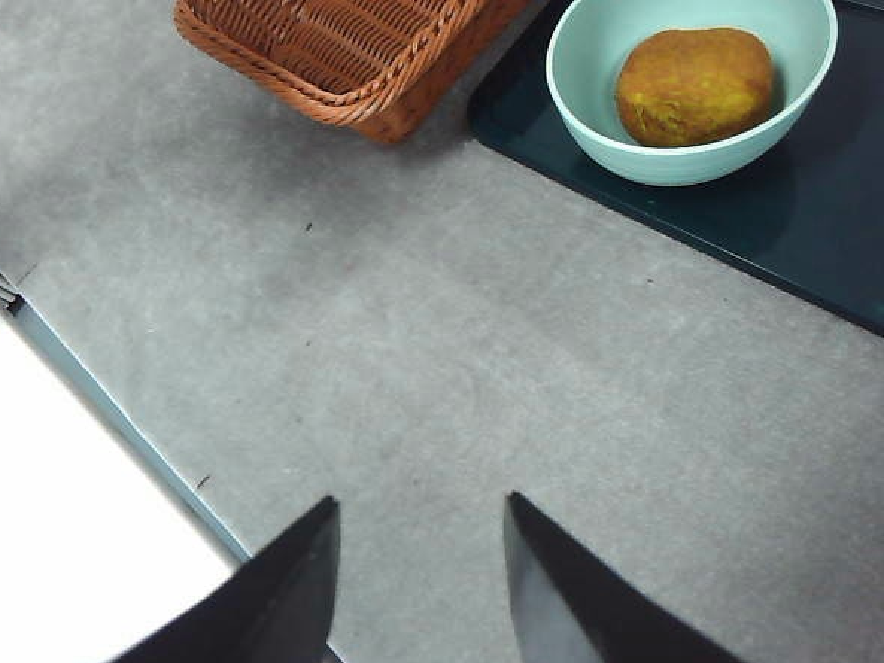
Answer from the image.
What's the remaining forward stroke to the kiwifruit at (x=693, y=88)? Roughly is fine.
9 inches
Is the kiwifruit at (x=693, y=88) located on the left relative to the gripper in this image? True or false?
false
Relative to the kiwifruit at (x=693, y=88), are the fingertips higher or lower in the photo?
lower
